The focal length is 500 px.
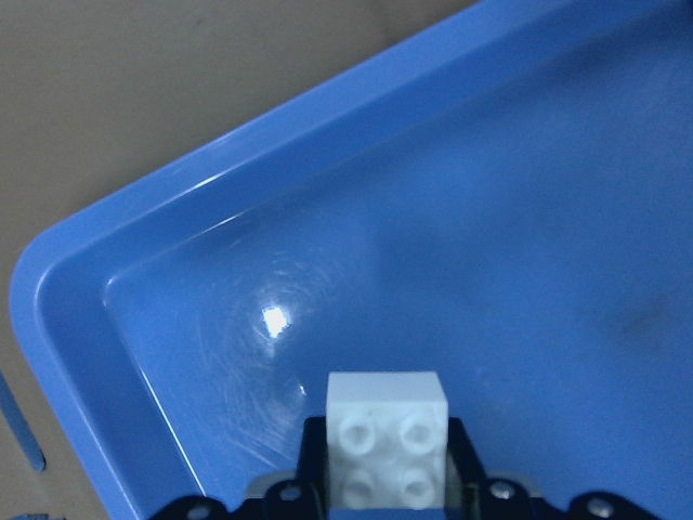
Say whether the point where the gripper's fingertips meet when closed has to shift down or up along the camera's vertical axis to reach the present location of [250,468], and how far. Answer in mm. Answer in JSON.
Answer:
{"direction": "down", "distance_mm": 39}

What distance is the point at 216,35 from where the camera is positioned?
0.689ft

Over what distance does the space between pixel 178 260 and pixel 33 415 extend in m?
0.11

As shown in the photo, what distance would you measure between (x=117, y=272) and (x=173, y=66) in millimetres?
93

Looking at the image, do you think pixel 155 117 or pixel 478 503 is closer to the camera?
pixel 478 503

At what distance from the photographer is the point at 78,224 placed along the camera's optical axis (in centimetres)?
19.5

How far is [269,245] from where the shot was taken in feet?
0.71

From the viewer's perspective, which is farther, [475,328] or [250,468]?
[250,468]

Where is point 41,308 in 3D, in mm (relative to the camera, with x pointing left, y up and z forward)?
(126, -19, 206)

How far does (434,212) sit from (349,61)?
71 millimetres

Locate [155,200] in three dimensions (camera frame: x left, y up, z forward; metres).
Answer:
(0.073, 0.023, 0.189)

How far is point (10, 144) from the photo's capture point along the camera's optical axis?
0.23m

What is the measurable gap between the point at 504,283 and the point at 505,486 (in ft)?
0.35

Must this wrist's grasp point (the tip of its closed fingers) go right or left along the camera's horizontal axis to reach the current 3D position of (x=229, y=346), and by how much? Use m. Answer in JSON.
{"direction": "left", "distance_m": 0.067}

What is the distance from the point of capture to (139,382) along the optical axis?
0.768ft

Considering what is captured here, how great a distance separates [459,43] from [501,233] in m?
0.08

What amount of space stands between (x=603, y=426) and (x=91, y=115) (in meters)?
0.26

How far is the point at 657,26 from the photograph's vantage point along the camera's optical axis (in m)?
0.19

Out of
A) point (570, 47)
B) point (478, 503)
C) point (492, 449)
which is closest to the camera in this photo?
point (478, 503)

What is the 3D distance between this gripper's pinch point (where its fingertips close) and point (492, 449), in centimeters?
7.9

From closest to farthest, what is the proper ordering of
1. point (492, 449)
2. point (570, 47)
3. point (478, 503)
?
point (478, 503) < point (570, 47) < point (492, 449)

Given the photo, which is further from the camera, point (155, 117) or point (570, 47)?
point (155, 117)

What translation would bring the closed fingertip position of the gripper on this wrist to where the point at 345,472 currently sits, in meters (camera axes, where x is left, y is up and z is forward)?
(0.013, -0.001, -0.020)

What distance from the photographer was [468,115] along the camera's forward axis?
200 mm

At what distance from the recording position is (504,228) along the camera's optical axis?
0.671 ft

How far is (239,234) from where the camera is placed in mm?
219

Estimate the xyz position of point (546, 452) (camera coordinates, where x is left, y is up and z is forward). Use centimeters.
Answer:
(-8.4, -8.1, 21.5)
